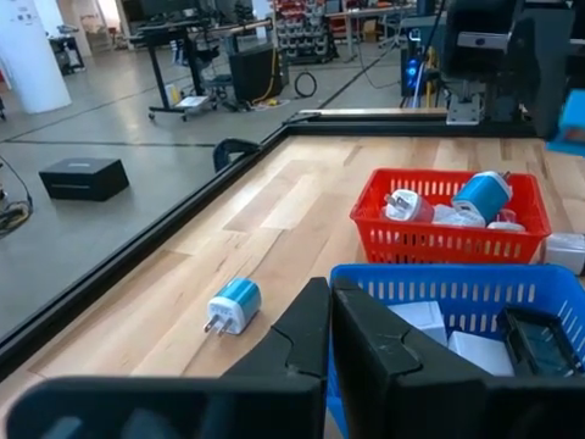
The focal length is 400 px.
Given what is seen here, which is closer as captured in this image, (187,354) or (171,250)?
(187,354)

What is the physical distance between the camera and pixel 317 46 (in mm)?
5114

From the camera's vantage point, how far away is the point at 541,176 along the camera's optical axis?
48.3 cm

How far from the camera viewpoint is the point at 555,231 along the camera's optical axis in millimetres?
381

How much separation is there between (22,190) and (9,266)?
118.0cm

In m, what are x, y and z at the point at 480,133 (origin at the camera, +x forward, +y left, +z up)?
(0.621, -0.297, 0.136)

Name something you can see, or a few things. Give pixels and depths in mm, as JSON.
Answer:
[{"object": "blue basket", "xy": [473, 296], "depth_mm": 266}]

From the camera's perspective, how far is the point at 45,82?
4.783 meters

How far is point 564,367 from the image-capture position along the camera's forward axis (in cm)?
21.7

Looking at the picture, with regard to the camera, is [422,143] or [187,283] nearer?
[187,283]

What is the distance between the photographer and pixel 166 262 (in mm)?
419

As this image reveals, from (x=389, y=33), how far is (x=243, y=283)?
6102 mm

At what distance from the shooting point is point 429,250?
33.3 cm

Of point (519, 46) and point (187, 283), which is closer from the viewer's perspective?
point (519, 46)

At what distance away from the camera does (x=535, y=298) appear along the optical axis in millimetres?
256

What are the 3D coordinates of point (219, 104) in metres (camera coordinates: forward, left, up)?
(4.424, 0.810, 1.286)

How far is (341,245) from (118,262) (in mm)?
227

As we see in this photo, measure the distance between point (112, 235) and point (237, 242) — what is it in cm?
207.1
